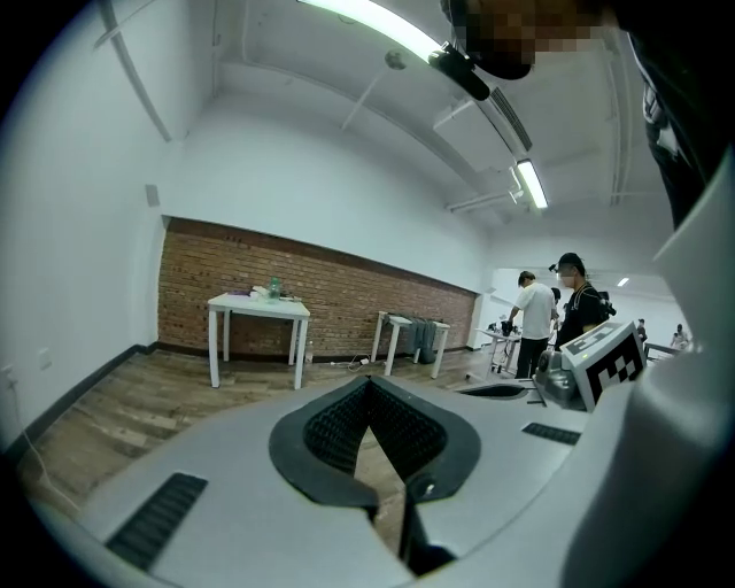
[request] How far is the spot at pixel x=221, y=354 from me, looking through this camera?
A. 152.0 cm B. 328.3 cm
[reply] A
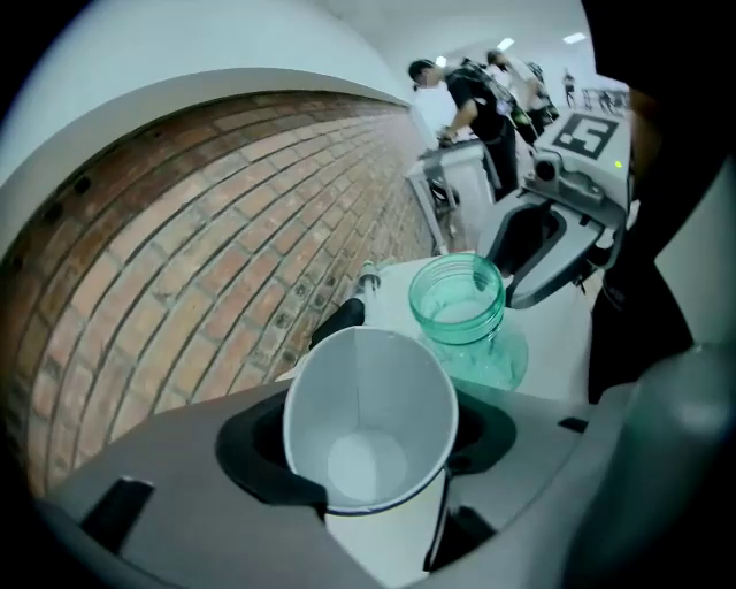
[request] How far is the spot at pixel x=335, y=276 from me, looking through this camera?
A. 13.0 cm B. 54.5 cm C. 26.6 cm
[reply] B
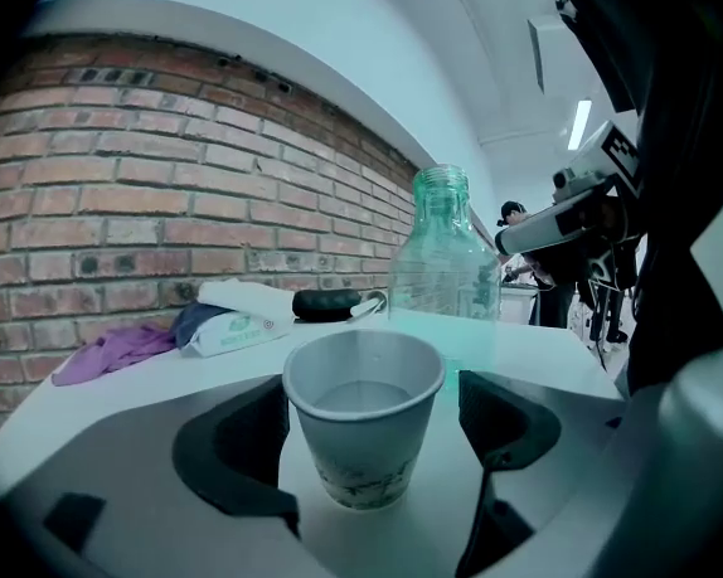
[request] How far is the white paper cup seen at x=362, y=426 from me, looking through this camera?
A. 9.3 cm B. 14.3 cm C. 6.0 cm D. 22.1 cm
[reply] C
